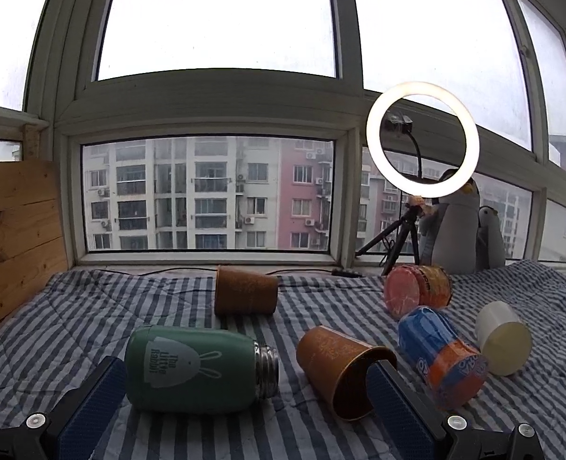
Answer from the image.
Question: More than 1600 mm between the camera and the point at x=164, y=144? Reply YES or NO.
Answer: NO.

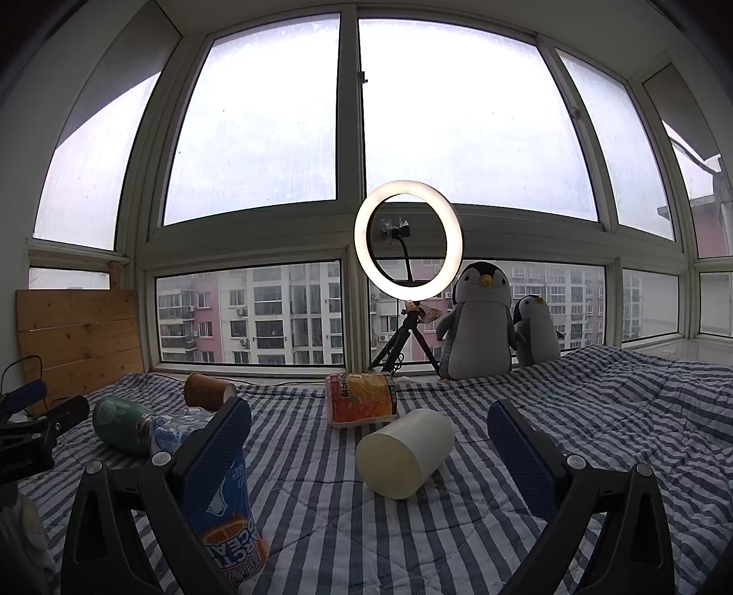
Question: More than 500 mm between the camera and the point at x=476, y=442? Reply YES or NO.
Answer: NO.

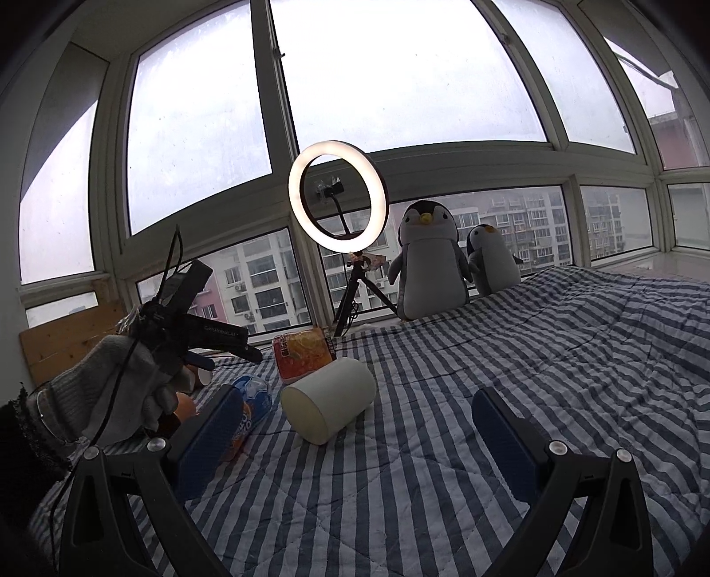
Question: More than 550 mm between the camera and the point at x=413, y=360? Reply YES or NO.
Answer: NO.

